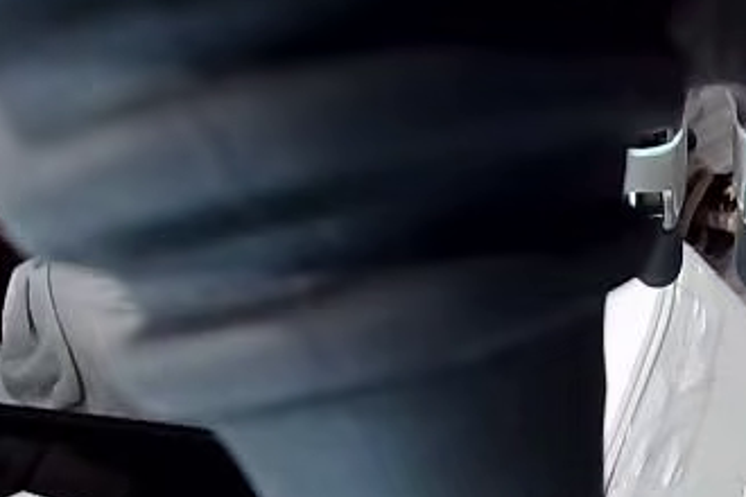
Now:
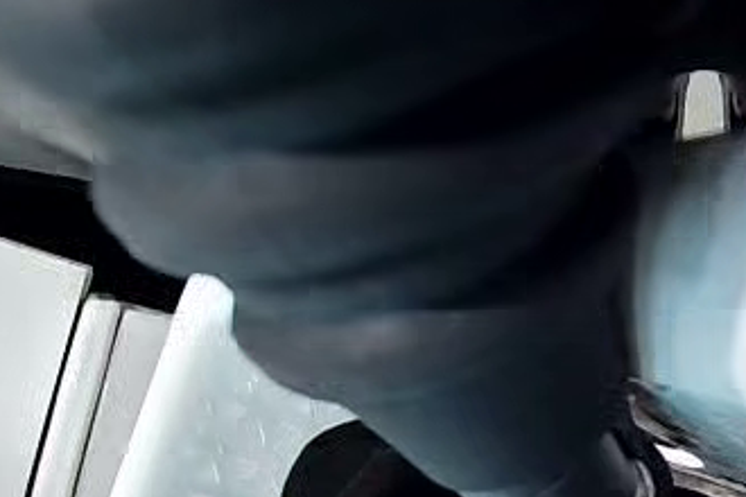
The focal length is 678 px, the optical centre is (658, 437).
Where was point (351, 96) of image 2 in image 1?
on the gripper
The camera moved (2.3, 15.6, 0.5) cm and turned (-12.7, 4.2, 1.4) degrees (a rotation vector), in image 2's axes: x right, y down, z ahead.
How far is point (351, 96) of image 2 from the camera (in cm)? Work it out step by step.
Same point in image 1: it moves with the camera, so can't triangulate
Depth: about 4.2 cm
